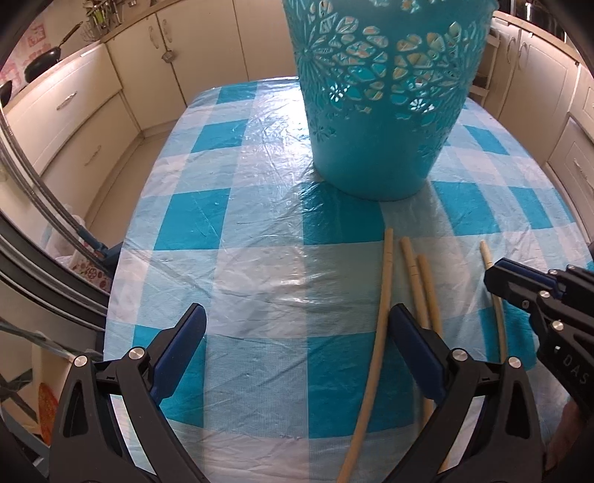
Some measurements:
**Report the depth value at point (140, 186). Reply in plain English.**
Around 87.7 centimeters.

**Compute the depth of point (477, 218) in camera coordinates. Reply in plain English.**
14.2 centimeters from the camera.

**Now find how far point (136, 158) is from point (348, 261). Reply in plain English.**
It comes to 138.2 centimeters.

**Let me know the depth of point (457, 86). Reply in plain English.**
Maybe 7.3 centimeters.

**So is point (375, 110) further from the camera than 6.6 centimeters, would you say? Yes or no?**
Yes

**i need the depth for point (136, 158)
Reply in plain English.**
The camera is 101.9 centimeters from point (136, 158).

**Point (348, 261) closer than point (470, 124)? Yes or no?**
Yes

**Tell me how far it is between point (457, 86) and point (470, 124). Reply in plain English.**
roughly 23.1 centimeters

